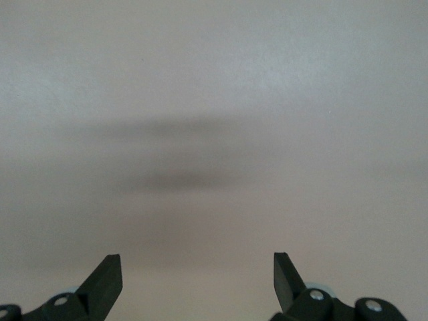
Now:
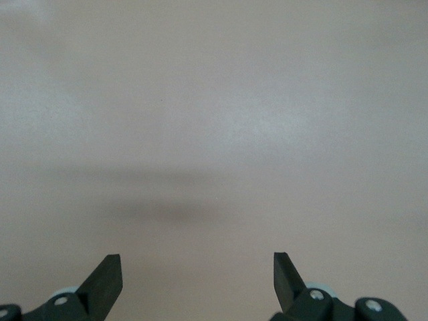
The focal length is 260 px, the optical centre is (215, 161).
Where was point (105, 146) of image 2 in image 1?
[86, 124]
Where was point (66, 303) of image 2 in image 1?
on the gripper
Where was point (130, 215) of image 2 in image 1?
[128, 200]
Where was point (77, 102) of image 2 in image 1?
[44, 75]
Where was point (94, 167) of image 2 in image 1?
[79, 150]
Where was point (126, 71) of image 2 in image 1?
[94, 27]
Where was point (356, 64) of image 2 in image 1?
out of view
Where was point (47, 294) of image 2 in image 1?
[58, 283]
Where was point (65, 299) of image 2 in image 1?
on the gripper
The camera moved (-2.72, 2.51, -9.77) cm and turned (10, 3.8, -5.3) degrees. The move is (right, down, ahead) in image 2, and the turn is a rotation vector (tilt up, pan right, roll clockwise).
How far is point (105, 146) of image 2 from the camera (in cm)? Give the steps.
In image 1: (86, 124)
Lens distortion: small
Without the rotation = (86, 124) rotated by (-10, -3.8, 5.3) degrees = (68, 156)
Disparity in x = 68 − 105 = -37 px
Pixels from centre = 68 − 215 = -147 px
Depth = (focal length × move right − pixels from centre × move ahead) / disparity = (260 × (-2.72) − (-147) × (-9.77)) / (-37) = (-707.2 − 1436.19) / (-37) = -2143.39 / (-37) = 57.9 cm
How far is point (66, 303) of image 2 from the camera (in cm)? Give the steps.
In image 1: it moves with the camera, so can't triangulate
Depth ≈ 10.1 cm
